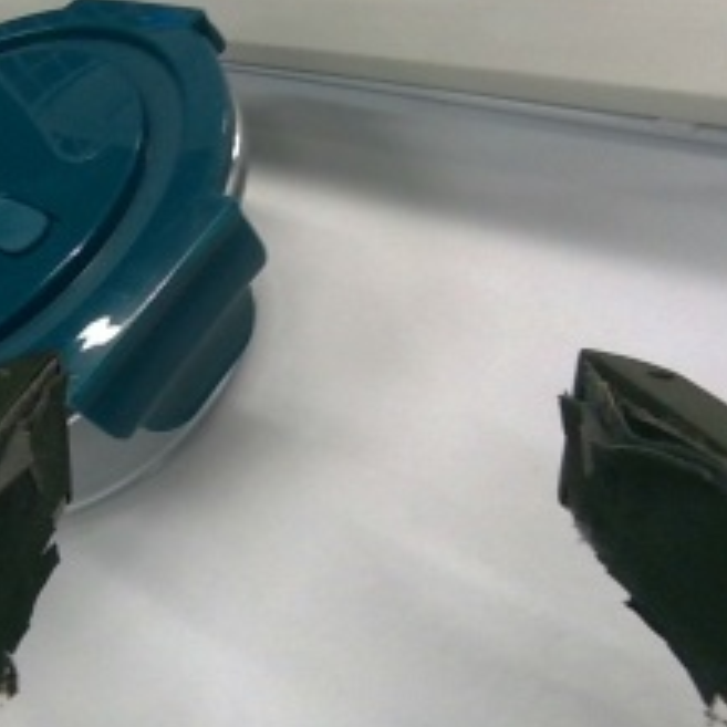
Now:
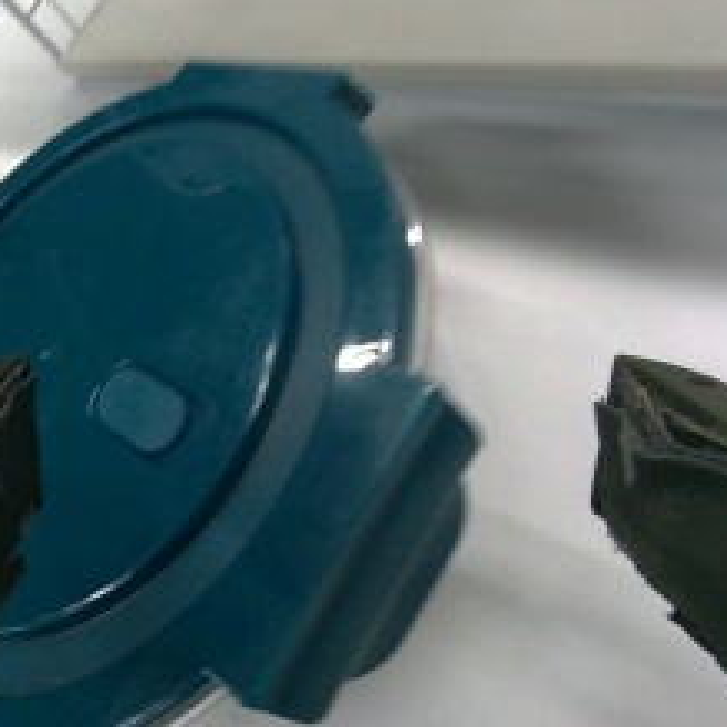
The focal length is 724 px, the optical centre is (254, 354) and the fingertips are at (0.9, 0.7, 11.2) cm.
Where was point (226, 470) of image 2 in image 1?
[72, 256]
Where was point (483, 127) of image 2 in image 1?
[320, 104]
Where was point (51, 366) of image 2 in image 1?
out of view
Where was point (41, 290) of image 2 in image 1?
out of view
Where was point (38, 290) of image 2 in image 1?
out of view
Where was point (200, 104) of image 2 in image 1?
[83, 25]
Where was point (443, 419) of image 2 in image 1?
[238, 231]
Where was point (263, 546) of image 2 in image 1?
[95, 302]
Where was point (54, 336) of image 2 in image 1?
out of view
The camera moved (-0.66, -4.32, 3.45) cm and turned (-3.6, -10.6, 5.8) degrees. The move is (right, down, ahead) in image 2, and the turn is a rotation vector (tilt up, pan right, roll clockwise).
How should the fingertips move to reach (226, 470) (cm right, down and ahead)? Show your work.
Match in image 1: (72, 256)
Lens distortion: small
Corrected for the turn = (72, 256) rotated by (3.6, 10.6, -5.8) degrees = (197, 225)
Disparity in y = 225 - 470 = -245 px
Pixels from centre = 225 - 354 = -129 px
Depth = (focal length * move down - pixels from centre * move ahead) / disparity = (724 * (-4.32) - (-129) * 3.45) / (-245) = (-3127.68 - (-445.05)) / (-245) = -2682.63 / (-245) = 10.9 cm
Right of the camera = (x - centre x) * depth / focal length = (226 - 254) * 10.9 / 724 = -0.4 cm
Down from the camera = (y - centre y) * depth / focal length = (470 - 354) * 10.9 / 724 = 1.7 cm
From the fingertips = (right, down, depth) - fingertips = (-0.4, 1.7, 10.9) - (0.9, 0.7, 11.2) = (-1.3, 1.0, -0.3) cm
Is that point where the fingertips would close? yes
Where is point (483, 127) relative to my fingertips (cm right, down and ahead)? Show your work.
Match in image 1: (320, 104)
Lens distortion: small
Corrected for the turn = (320, 104) rotated by (3.6, 10.6, -5.8) degrees = (432, 30)
Disparity in y = 30 - 127 = -97 px
Pixels from centre = 30 - 354 = -324 px
Depth = (focal length * move down - pixels from centre * move ahead) / disparity = (724 * (-4.32) - (-324) * 3.45) / (-97) = (-3127.68 - (-1117.8)) / (-97) = -2009.88 / (-97) = 20.7 cm
Right of the camera = (x - centre x) * depth / focal length = (483 - 254) * 20.7 / 724 = 6.5 cm
Down from the camera = (y - centre y) * depth / focal length = (127 - 354) * 20.7 / 724 = -6.5 cm
From the fingertips = (right, down, depth) - fingertips = (6.5, -6.5, 20.7) - (0.9, 0.7, 11.2) = (5.6, -7.2, 9.5) cm
Is that point where the fingertips would close? no
